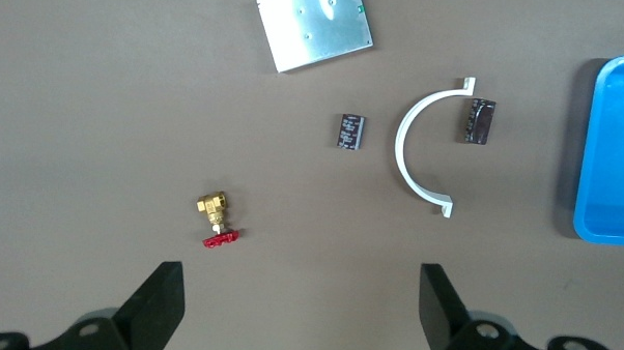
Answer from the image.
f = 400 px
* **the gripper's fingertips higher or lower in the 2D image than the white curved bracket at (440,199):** lower
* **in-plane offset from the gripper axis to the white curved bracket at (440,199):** right: 170 millimeters, then down: 66 millimeters
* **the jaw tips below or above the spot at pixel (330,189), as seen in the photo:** below
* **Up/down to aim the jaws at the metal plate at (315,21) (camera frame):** up
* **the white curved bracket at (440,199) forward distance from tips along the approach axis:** 399 millimeters
